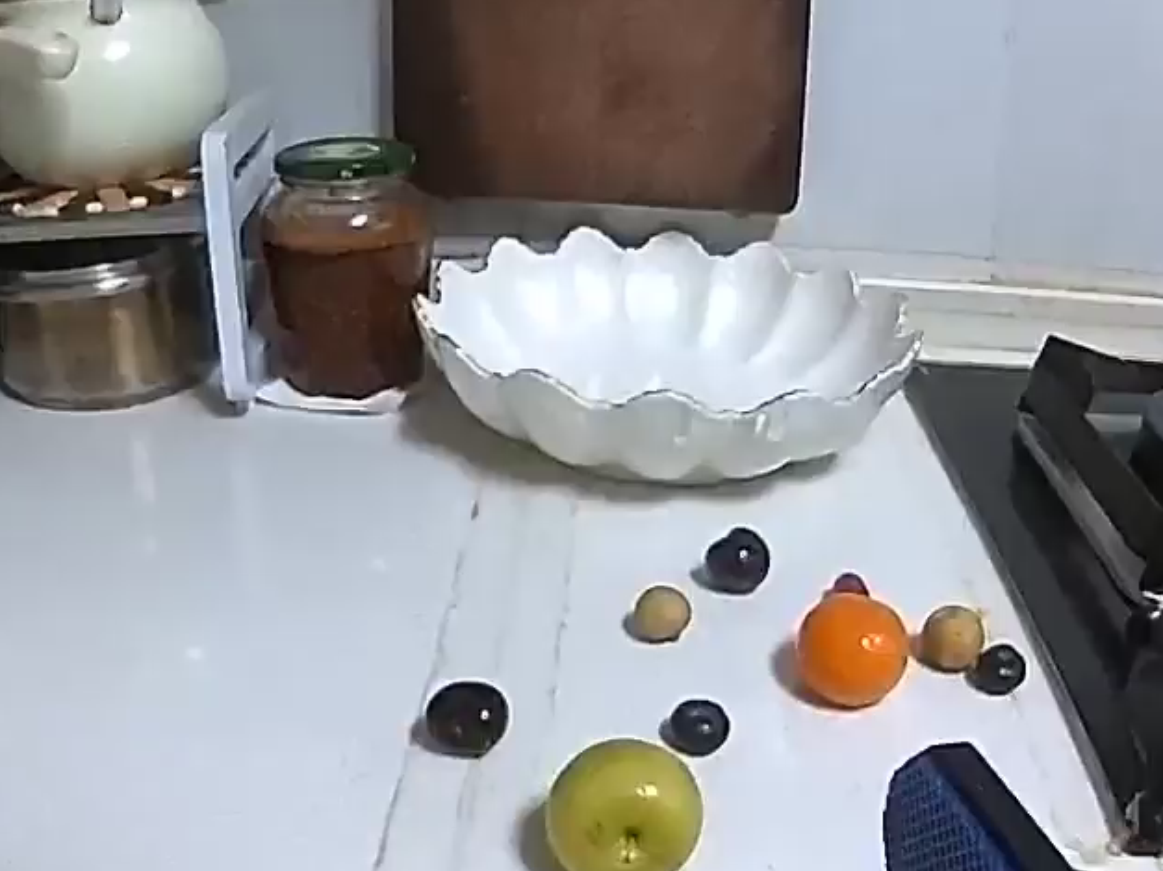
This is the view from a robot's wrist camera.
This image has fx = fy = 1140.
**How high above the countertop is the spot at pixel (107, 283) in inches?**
Approx. 3.3 in

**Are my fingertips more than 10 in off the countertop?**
No

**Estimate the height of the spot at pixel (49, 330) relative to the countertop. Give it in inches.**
Approx. 2.2 in

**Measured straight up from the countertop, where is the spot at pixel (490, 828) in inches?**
Approx. 0.0 in

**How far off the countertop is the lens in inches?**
Approx. 10.8 in

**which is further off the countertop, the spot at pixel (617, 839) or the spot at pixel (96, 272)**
The spot at pixel (96, 272)

